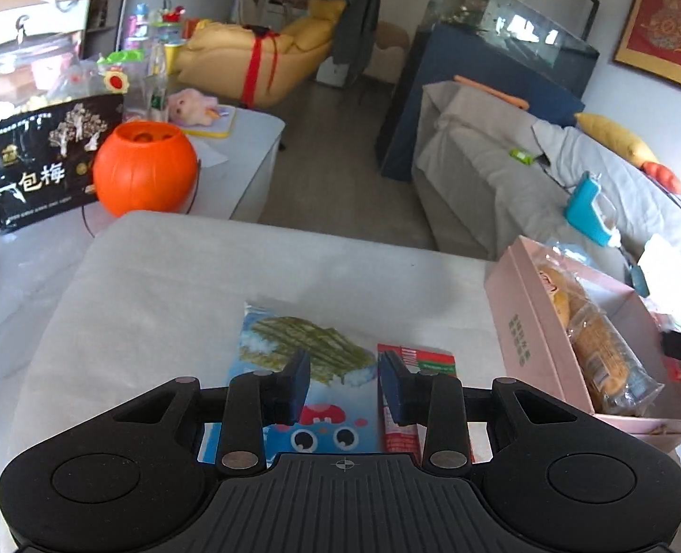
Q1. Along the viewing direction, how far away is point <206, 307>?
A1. around 222 mm

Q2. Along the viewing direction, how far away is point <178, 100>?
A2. around 674 mm

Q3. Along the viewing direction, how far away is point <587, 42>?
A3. around 1391 mm

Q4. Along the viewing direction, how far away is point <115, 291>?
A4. around 206 mm

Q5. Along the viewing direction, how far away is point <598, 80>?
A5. around 1350 mm

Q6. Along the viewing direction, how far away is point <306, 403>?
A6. around 176 mm

